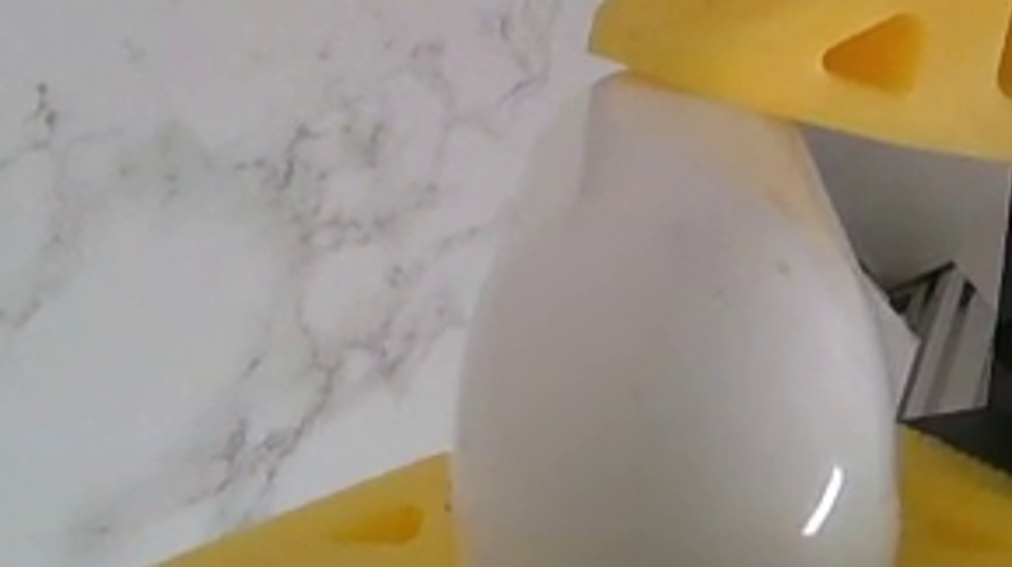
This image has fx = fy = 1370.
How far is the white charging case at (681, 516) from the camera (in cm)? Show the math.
Actual size ≈ 1.9 cm
Opposite edges: (456, 516), (898, 516)
Apparent size = 898 - 456 = 442 px
Distance = focal length × actual size / apparent size = 1370 × 1.9 / 442 = 5.9 cm
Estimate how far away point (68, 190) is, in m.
0.418
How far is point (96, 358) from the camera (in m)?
0.401
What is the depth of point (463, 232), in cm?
52.3
